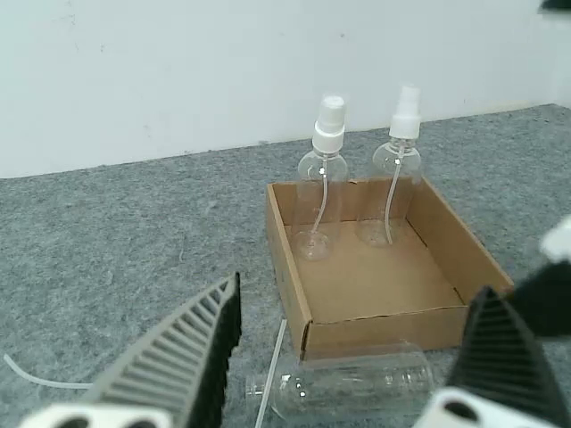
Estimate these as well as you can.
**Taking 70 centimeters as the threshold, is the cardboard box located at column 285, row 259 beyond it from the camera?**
Nope

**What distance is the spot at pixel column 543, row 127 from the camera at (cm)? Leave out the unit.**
64.4

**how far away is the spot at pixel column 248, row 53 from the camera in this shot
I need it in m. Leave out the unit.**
0.507

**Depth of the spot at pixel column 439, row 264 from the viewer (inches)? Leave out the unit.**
15.6

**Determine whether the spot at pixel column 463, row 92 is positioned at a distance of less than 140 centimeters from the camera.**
Yep

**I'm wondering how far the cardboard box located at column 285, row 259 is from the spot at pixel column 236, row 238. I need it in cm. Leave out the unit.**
10.5

